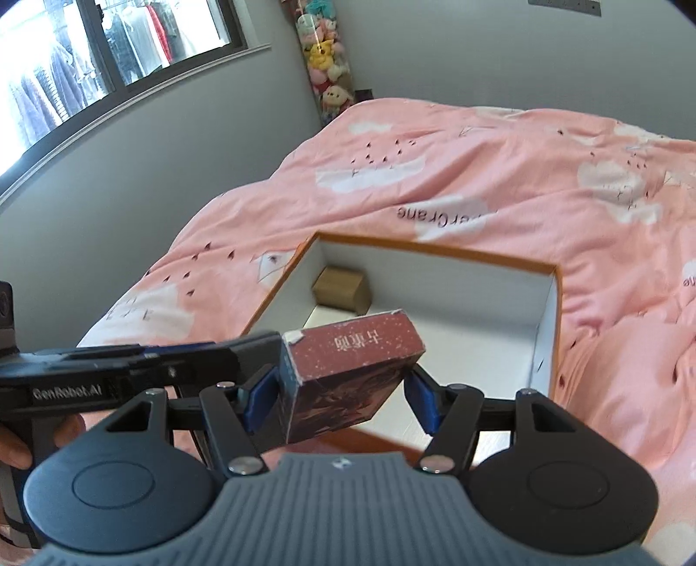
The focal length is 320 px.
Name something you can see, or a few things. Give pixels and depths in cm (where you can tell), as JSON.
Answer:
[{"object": "orange box", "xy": [435, 248], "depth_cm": 34.9}, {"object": "pink duvet", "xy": [479, 174], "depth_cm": 49.3}, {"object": "window", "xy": [87, 57]}, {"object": "red printed box", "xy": [348, 362], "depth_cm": 10.3}, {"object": "small brown box", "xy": [342, 288], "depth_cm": 41.4}]

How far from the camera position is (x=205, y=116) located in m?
1.213

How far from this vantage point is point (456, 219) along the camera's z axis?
49.8 centimetres

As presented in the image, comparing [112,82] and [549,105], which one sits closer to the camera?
[112,82]

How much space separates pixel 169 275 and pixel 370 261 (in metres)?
0.333

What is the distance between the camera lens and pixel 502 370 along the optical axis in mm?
344

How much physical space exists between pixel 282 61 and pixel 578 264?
1.652m

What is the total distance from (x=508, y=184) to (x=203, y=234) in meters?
0.546

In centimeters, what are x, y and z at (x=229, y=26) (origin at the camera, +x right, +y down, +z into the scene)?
(-57.4, -133.3, 113.5)

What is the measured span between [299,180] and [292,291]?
0.330m

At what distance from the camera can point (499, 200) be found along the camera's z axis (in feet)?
1.534

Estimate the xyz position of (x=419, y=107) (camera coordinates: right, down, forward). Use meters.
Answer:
(0.228, -0.565, 0.859)

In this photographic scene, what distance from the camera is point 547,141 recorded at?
457mm

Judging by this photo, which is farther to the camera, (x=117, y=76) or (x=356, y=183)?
(x=117, y=76)

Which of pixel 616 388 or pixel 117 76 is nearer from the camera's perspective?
pixel 616 388

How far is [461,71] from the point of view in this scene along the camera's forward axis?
130.6 centimetres

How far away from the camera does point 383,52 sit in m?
1.392

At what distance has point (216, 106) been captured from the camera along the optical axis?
123.2 centimetres
